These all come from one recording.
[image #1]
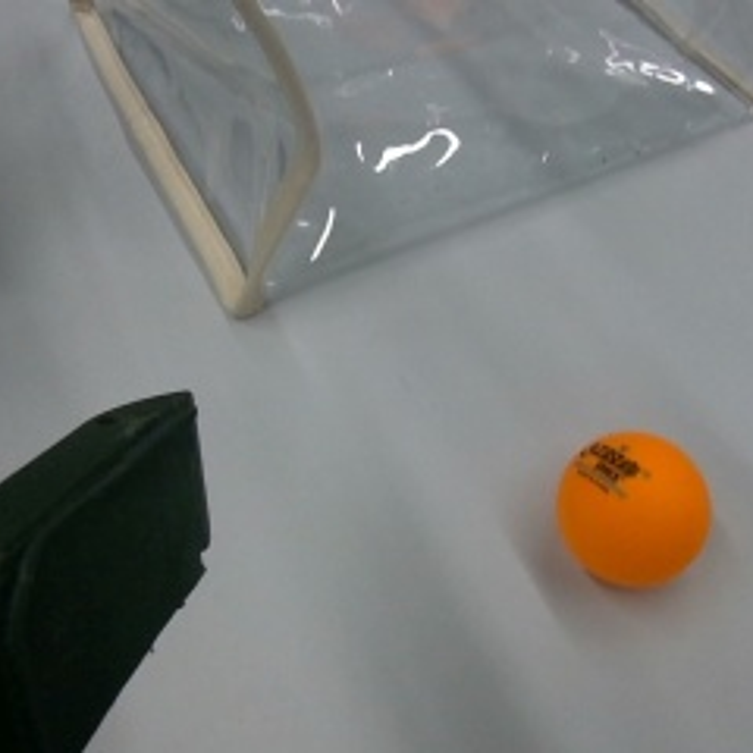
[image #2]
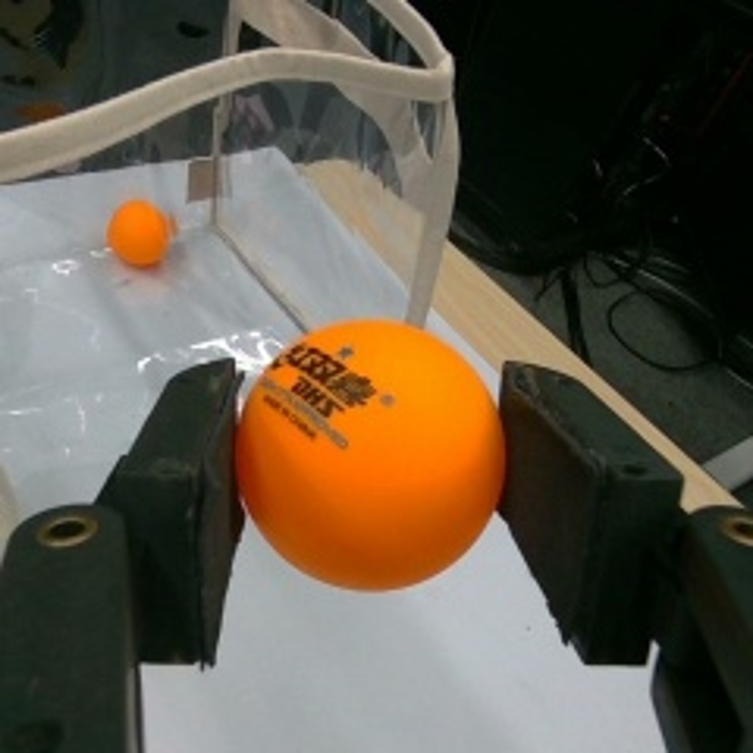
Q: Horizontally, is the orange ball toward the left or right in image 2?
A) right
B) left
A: B
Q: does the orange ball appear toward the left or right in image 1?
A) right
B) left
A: A
